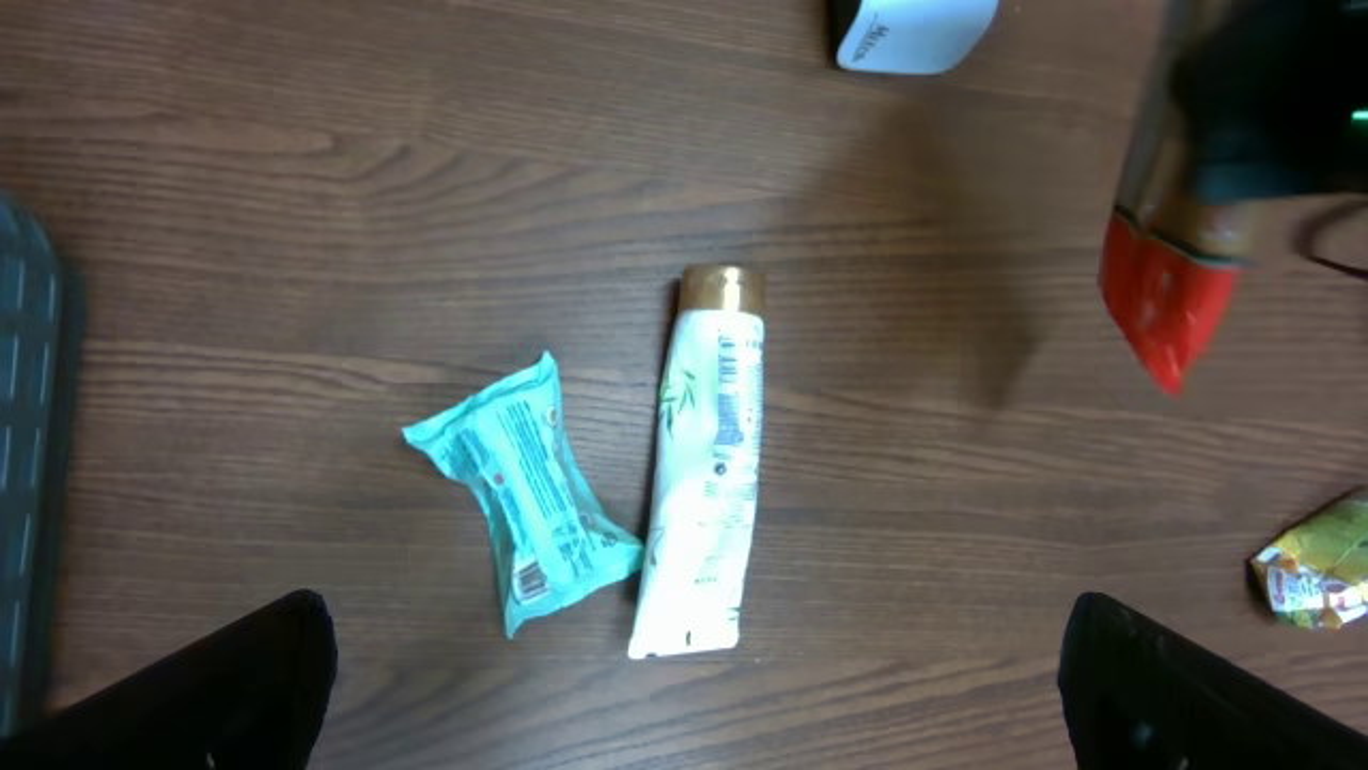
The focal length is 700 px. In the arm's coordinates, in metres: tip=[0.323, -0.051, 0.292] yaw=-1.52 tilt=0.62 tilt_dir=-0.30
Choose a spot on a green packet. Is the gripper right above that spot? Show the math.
Green packet: pixel (496, 441)
Spot straight below the gripper: (558, 512)
Error right in the image ≈ -0.031 m
Error up in the image ≈ 0.035 m
Image right, in the arm's axes = (cos(yaw), sin(yaw)) = (cos(-1.52), sin(-1.52)) = (0.051, -0.999)
Image up, in the arm's axes = (-sin(yaw), cos(yaw)) = (0.999, 0.051)
Move = error right · image right + error up · image up = -0.031 · (0.051, -0.999) + 0.035 · (0.999, 0.051) = (0.033, 0.033) m
New position = tip + move = (0.323, -0.051) + (0.033, 0.033) = (0.356, -0.018) m
Distance to move = √(0.033² + 0.033²) = 0.047 m
Lined up (within 0.02 m)? 0.047 ≥ 0.02, so no
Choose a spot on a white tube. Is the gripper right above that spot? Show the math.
White tube: pixel (714, 366)
Spot straight below the gripper: (558, 512)
Error right in the image ≈ 0.078 m
Error up in the image ≈ 0.076 m
Image right, in the arm's axes = (cos(yaw), sin(yaw)) = (cos(-1.52), sin(-1.52)) = (0.051, -0.999)
Image up, in the arm's axes = (-sin(yaw), cos(yaw)) = (0.999, 0.051)
Move = error right · image right + error up · image up = 0.078 · (0.051, -0.999) + 0.076 · (0.999, 0.051) = (0.080, -0.074) m
New position = tip + move = (0.323, -0.051) + (0.080, -0.074) = (0.403, -0.125) m
Distance to move = √(0.080² + (-0.074)²) = 0.109 m
Lined up (within 0.02 m)? 0.109 ≥ 0.02, so no
